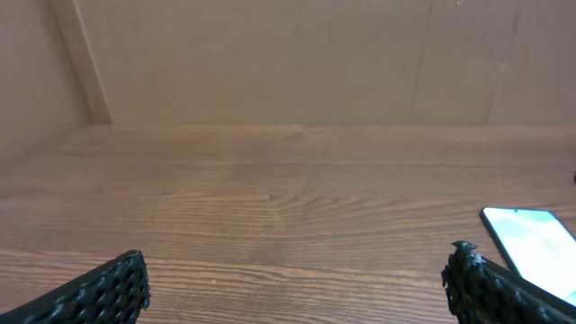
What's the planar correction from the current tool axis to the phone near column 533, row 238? right: 25.5 cm / down: 13.1 cm
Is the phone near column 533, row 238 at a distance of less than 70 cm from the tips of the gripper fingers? yes
